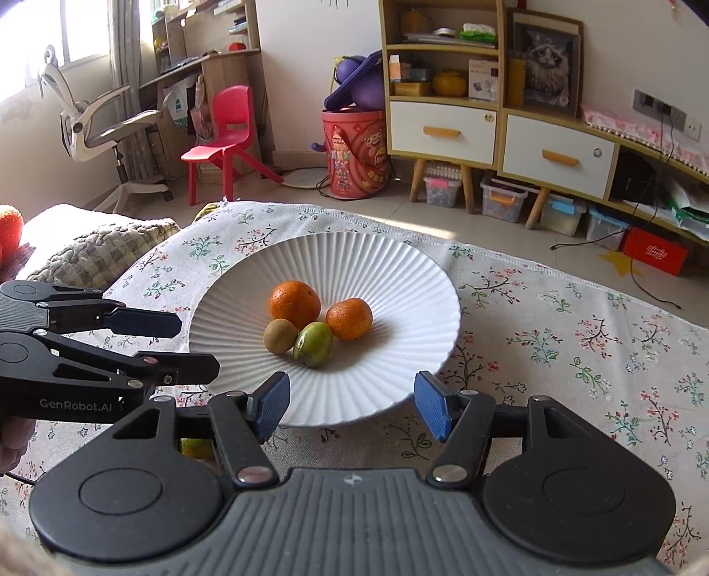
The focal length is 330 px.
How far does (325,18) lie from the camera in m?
1.025

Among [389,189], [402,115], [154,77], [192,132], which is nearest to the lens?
[402,115]

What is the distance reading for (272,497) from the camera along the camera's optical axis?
49 mm

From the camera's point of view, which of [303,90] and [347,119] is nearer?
[347,119]

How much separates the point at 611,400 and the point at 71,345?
0.358 meters

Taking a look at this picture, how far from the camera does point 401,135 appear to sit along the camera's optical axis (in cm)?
100.4

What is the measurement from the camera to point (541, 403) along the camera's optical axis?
7.9cm

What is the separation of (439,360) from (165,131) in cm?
208.2

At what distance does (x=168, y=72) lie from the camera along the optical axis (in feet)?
4.315

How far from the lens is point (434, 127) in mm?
935

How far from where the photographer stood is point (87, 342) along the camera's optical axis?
0.909 feet

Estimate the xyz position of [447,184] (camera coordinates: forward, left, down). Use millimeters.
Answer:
(1083, -338, -414)

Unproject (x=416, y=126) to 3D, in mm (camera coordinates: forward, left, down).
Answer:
(958, -213, -573)

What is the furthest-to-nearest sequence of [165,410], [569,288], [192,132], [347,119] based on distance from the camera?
[192,132], [347,119], [569,288], [165,410]

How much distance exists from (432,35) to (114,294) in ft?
3.638

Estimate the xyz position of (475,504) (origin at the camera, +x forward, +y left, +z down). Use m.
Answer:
(0.047, -0.022, 0.036)

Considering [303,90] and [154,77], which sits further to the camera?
[154,77]

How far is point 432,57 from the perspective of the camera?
0.918m

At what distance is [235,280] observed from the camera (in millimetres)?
288

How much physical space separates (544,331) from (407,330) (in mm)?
136

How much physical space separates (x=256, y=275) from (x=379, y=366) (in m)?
0.147

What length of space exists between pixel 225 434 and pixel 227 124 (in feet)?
5.188

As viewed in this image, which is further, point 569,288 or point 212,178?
point 212,178
